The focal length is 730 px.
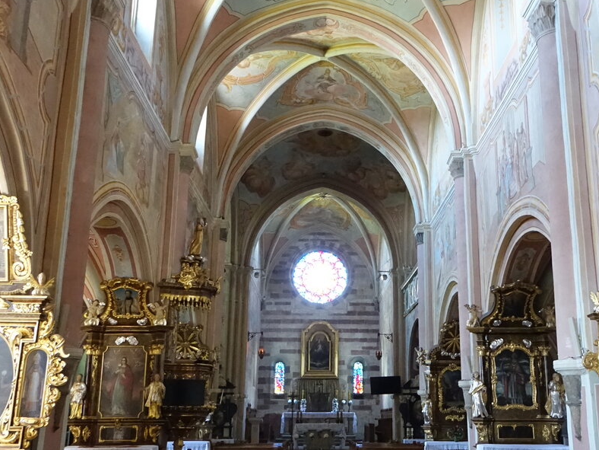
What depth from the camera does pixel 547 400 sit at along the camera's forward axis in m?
12.9

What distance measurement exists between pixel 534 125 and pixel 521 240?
7.29 ft

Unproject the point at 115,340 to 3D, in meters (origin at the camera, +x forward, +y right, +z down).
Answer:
(12.91, -3.17, 2.00)

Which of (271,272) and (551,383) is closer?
(551,383)

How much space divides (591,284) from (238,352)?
65.6 ft

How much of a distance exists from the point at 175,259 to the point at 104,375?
11.6ft

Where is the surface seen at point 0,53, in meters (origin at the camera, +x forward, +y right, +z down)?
(7.63, -3.04, -1.75)

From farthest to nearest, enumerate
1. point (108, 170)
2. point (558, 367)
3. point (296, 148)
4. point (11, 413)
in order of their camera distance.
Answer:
point (296, 148) → point (108, 170) → point (558, 367) → point (11, 413)

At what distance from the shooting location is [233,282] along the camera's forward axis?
27.9 meters

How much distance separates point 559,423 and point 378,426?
60.0 ft

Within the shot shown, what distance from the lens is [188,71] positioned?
16275 mm

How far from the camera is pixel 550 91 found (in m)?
9.91

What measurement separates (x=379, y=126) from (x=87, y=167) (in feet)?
50.3

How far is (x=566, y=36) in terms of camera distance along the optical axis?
977 cm

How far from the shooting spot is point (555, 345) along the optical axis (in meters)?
16.9

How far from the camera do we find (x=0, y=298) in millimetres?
7870

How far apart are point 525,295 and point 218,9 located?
8.96 metres

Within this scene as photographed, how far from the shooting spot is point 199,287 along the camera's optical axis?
1459 cm

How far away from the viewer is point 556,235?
31.0 feet

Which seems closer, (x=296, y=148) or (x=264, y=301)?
(x=296, y=148)

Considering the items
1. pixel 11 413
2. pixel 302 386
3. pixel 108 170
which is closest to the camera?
pixel 11 413

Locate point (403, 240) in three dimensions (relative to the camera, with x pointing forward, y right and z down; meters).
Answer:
(29.49, 4.25, 0.65)
